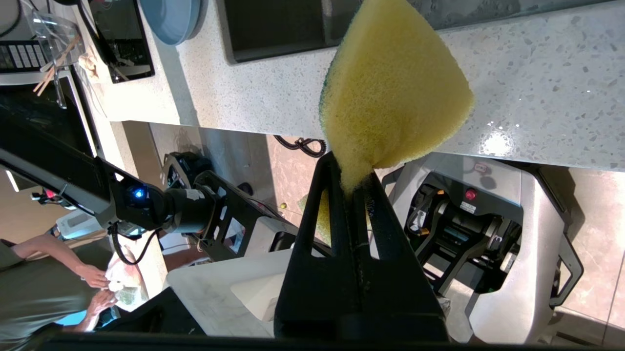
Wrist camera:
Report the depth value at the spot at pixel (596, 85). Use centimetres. 19.6 cm.
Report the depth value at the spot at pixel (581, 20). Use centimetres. 19.2 cm.
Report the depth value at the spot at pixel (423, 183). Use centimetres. 102.1 cm.
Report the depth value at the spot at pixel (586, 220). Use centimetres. 92.8 cm.
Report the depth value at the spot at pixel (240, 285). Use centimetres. 34.1 cm.
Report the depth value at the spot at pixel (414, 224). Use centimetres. 109.7 cm.
